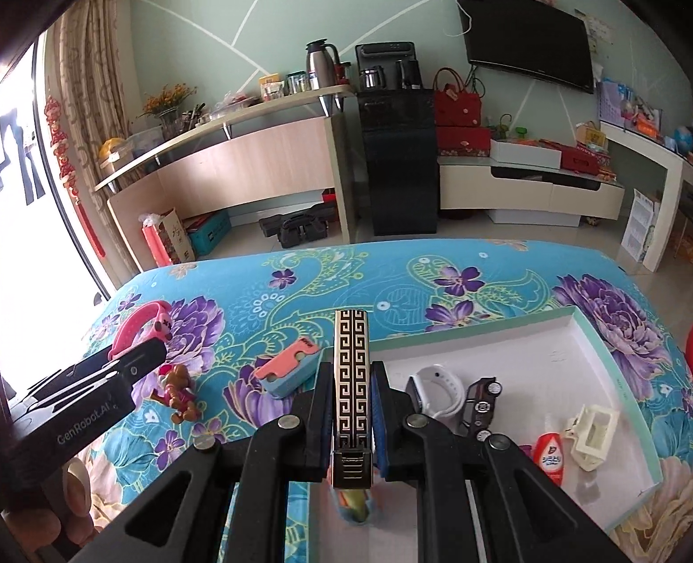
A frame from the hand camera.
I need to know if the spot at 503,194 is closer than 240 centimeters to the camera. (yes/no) yes
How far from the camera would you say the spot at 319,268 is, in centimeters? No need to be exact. about 40 centimeters
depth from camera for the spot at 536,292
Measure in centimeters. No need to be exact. about 29 centimeters
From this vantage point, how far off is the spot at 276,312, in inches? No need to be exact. about 14 inches
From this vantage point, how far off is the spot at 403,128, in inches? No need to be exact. about 40 inches
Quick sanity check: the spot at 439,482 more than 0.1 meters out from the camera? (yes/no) no
